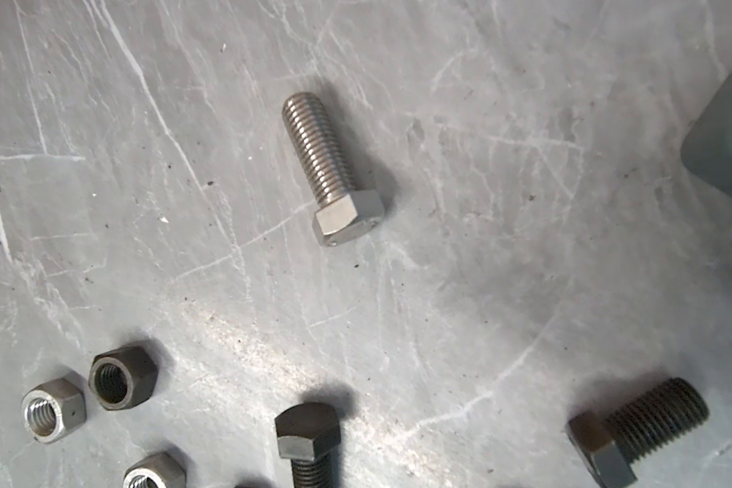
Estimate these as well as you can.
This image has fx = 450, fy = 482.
If the photo were rotated 90 degrees clockwise, which would be further right: the black nut at (122, 375) or the silver screw at (352, 209)?

the silver screw

In 'from the camera, the black nut at (122, 375) is on the ___ of the silver screw at (352, 209)', which option is incorrect, left or right?

right

Does nudging the black nut at (122, 375) on its right side, as the camera sees it, move it closer or farther, relative to the silver screw at (352, 209)?

farther

If the photo is rotated 90 degrees clockwise, which ends up farther left: the black nut at (122, 375) or the silver screw at (352, 209)?

the black nut

